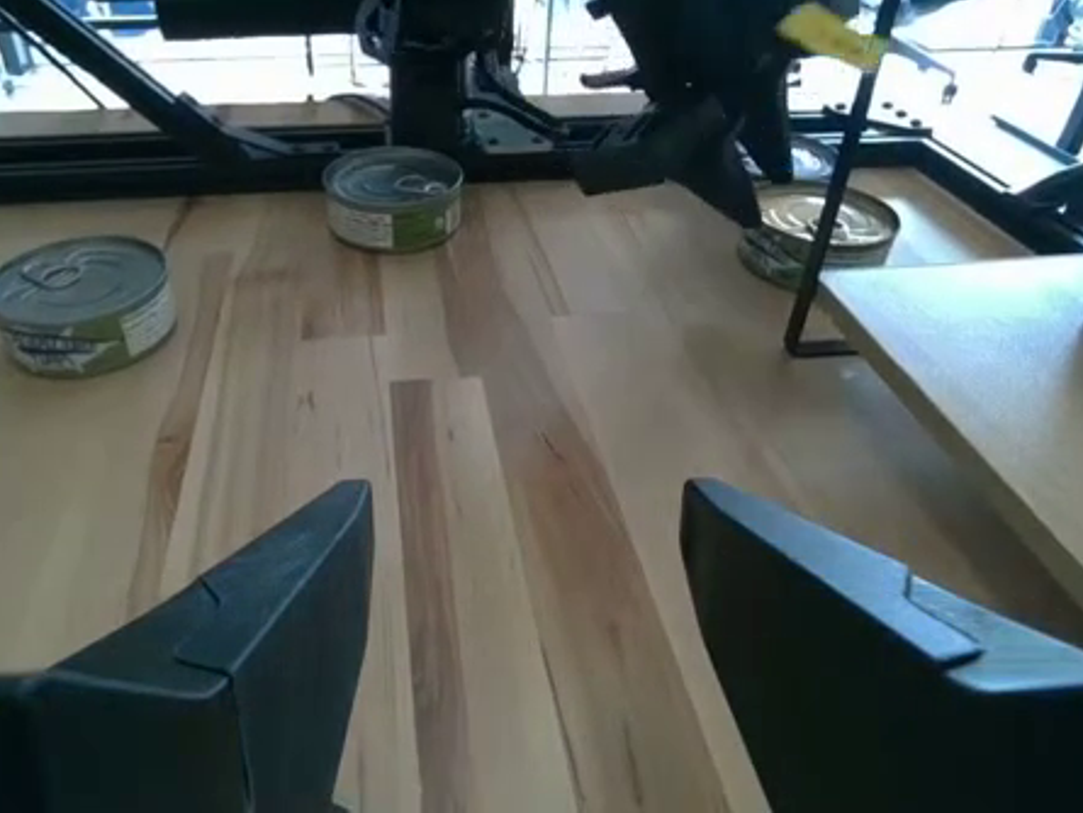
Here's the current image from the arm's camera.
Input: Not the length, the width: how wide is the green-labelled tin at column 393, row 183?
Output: ~0.077 m.
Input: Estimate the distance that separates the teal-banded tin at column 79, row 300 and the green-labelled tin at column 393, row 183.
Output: ~0.194 m.
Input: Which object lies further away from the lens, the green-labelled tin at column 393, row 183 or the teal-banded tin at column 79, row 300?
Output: The green-labelled tin.
